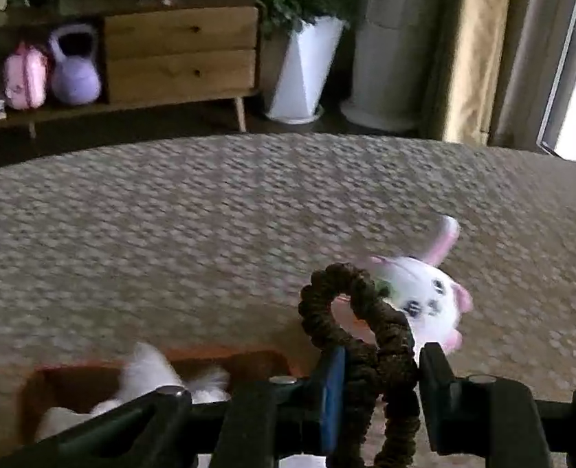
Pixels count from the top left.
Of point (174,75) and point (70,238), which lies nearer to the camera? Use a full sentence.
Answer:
Between point (174,75) and point (70,238), the one more in the foreground is point (70,238).
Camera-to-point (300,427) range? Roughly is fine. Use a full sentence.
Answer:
Looking through the camera, point (300,427) is about 0.1 m away.
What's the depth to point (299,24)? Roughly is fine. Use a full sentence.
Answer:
From the viewpoint of this photo, point (299,24) is 1.6 m away.
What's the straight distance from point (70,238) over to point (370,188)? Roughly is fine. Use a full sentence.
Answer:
distance from point (70,238) to point (370,188) is roughly 0.3 m
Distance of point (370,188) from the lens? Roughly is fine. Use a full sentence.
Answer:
Point (370,188) sits 0.6 m from the camera.
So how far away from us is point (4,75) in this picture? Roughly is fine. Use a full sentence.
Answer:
From where the picture was taken, point (4,75) is about 1.4 m away.
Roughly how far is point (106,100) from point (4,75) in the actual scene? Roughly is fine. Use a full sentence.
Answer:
Point (106,100) and point (4,75) sit about 0.4 m from each other.
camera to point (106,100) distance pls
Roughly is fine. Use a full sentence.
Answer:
The distance from the camera to point (106,100) comes out to 1.6 m.
